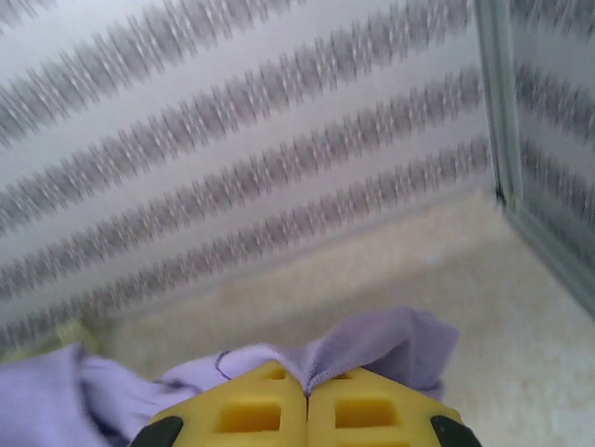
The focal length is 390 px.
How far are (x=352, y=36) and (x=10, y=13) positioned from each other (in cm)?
48.7

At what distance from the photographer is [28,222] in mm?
736

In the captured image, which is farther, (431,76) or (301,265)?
(301,265)

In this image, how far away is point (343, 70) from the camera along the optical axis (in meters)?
0.621

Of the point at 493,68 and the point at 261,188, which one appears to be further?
the point at 261,188

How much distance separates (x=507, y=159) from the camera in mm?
704

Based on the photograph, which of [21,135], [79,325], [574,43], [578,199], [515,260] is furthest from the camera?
[79,325]

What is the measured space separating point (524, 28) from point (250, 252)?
59.8 centimetres

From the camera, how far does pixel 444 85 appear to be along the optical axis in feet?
2.109

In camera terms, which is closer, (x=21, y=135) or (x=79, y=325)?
(x=21, y=135)

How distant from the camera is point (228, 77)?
615 mm

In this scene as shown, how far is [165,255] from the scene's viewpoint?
2.638ft

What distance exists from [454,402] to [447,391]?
16 millimetres

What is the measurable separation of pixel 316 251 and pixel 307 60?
0.373 metres

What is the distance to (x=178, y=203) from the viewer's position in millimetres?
739

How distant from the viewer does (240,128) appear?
664 mm

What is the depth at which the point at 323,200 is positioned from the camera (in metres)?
0.758

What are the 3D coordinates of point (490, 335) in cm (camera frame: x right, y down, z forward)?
(26.7, 15.4, 52.8)

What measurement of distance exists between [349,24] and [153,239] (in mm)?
533

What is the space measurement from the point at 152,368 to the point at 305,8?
0.686 metres

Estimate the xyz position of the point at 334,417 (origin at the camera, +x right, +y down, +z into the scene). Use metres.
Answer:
(0.006, 0.033, 0.065)

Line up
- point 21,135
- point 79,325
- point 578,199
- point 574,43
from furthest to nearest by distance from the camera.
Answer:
point 79,325
point 21,135
point 578,199
point 574,43

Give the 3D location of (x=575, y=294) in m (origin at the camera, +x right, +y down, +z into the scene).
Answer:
(0.389, 0.099, 0.531)
